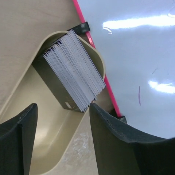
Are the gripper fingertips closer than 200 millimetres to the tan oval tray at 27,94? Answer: Yes.
